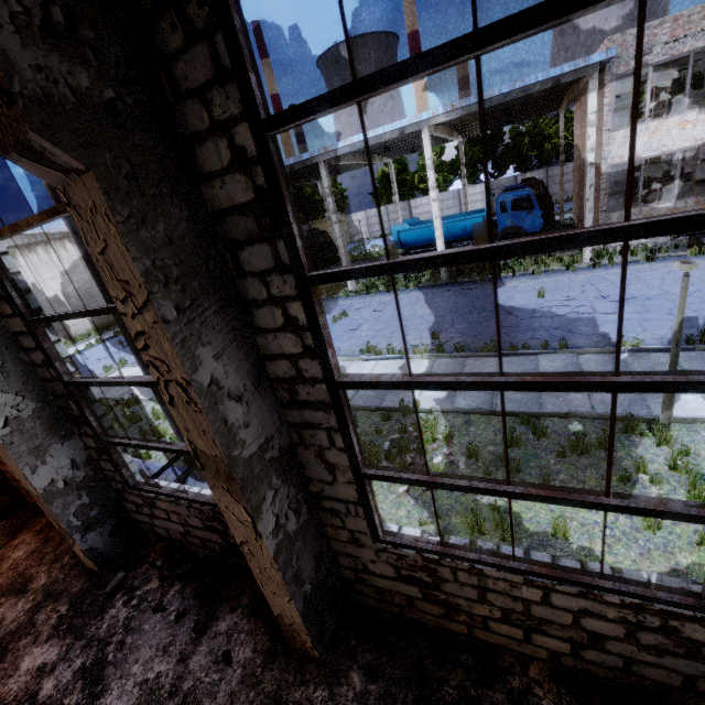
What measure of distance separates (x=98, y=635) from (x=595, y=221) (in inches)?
938

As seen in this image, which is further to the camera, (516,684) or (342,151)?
(342,151)

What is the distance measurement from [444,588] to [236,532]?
2335mm

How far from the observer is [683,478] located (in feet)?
19.0

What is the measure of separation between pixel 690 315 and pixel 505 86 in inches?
467

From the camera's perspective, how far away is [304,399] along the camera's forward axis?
3.37m

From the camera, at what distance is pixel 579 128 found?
72.0 feet

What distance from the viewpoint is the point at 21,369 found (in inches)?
203

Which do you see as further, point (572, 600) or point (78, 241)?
point (78, 241)

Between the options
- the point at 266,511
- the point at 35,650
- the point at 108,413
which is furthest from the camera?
the point at 108,413

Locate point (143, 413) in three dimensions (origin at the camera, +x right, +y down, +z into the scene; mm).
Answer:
(-7745, 2268, 13078)

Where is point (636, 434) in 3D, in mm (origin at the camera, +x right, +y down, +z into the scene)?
(5463, 1581, 6789)

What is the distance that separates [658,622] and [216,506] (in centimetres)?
500

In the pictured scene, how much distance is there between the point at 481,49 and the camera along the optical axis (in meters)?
1.79

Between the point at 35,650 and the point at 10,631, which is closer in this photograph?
the point at 35,650

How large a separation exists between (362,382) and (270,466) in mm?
1252

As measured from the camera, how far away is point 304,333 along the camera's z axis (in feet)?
9.88

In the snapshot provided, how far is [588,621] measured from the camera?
3250 millimetres

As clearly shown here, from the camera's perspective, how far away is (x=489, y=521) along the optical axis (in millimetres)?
5898

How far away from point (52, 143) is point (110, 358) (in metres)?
23.8

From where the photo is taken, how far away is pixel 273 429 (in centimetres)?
344

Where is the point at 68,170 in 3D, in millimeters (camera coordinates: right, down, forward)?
(-1663, -1069, 2066)

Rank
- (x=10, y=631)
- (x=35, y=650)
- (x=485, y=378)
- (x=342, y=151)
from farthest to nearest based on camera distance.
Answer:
(x=342, y=151), (x=10, y=631), (x=35, y=650), (x=485, y=378)
